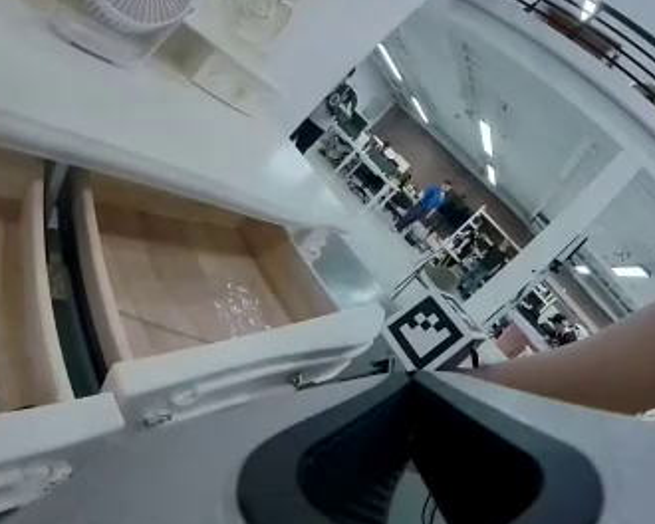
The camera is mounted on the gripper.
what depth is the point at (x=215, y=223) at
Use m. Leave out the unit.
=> 0.529
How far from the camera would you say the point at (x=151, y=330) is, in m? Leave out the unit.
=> 0.326
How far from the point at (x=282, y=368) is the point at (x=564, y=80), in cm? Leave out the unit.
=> 305.9
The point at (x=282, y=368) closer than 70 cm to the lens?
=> yes
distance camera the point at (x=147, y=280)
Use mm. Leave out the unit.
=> 365
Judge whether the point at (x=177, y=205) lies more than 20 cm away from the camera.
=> yes
